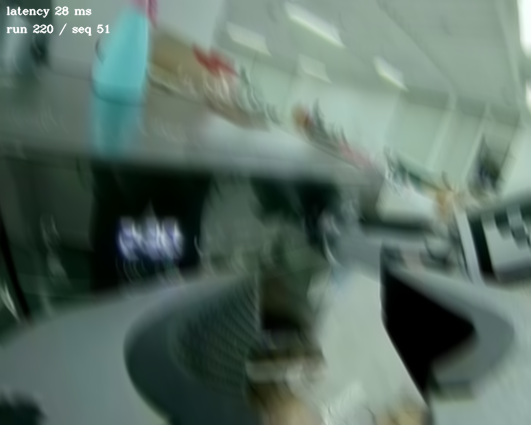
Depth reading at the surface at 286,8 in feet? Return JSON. {"value_ft": 8.5}
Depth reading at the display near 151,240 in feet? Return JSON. {"value_ft": 0.5}
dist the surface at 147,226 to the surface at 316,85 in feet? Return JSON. {"value_ft": 19.9}
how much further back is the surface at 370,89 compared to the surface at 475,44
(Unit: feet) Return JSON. {"value_ft": 8.7}
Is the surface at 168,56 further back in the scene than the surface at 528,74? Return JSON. {"value": false}
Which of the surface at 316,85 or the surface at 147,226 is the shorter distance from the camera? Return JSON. {"value": "surface at 147,226"}
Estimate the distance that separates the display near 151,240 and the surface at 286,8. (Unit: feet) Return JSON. {"value_ft": 13.0}
